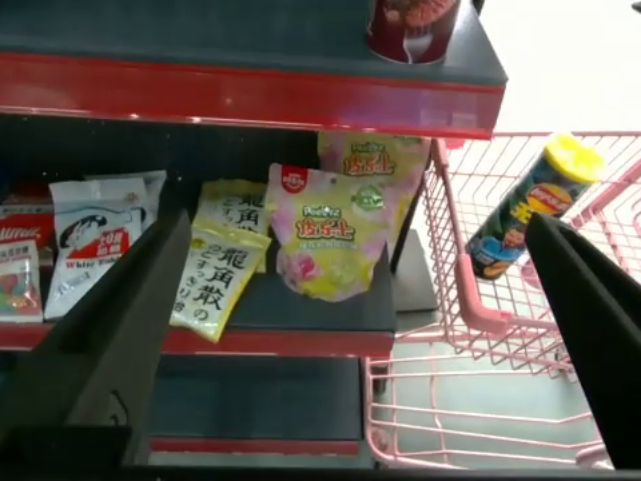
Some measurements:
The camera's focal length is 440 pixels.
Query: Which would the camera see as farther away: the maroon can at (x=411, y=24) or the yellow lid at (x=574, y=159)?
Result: The yellow lid
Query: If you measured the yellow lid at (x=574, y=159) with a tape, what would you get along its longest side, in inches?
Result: 2.6 in
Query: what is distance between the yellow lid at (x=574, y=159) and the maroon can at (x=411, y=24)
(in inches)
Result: 10.5 in
